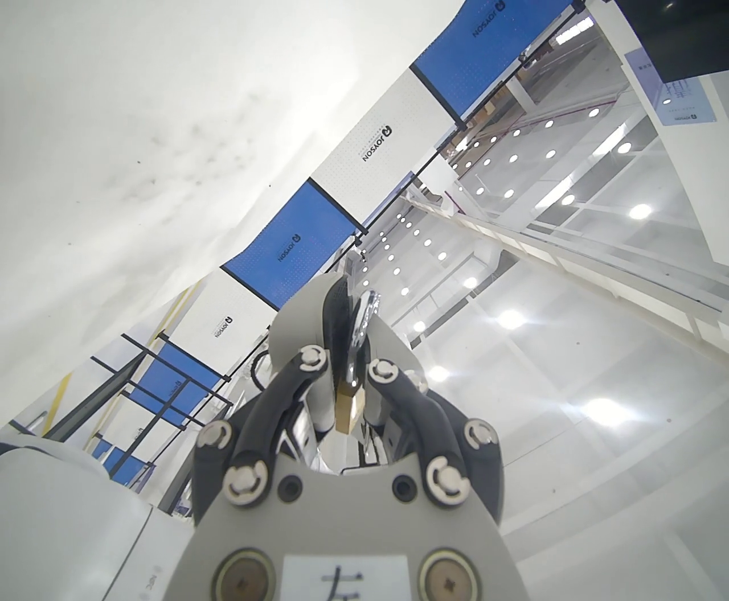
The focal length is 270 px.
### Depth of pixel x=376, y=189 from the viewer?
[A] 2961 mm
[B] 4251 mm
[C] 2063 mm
A

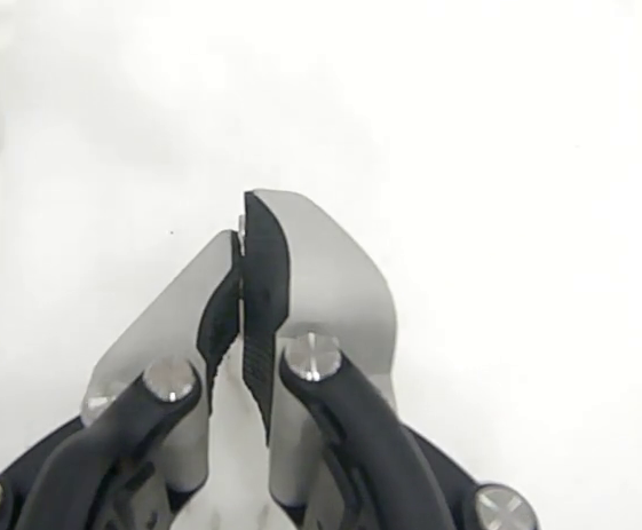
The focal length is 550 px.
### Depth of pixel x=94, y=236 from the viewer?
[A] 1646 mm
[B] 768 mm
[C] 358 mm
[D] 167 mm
D

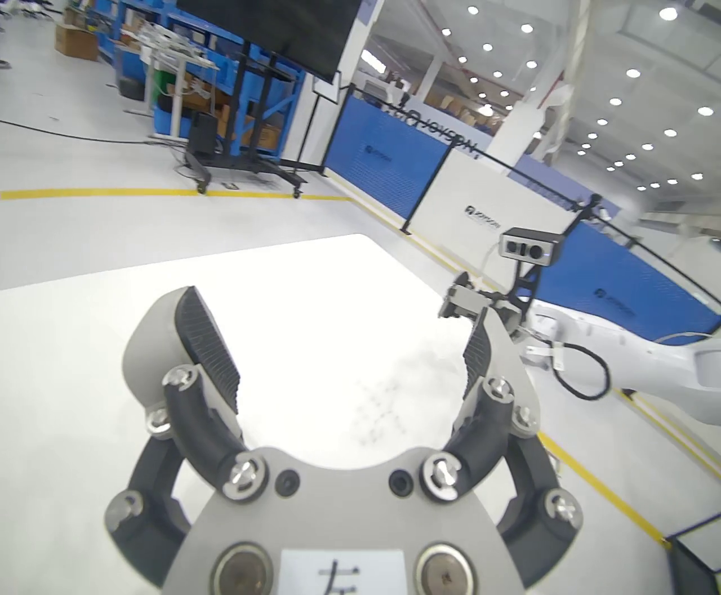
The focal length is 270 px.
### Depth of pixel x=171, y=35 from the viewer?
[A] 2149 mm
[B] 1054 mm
A

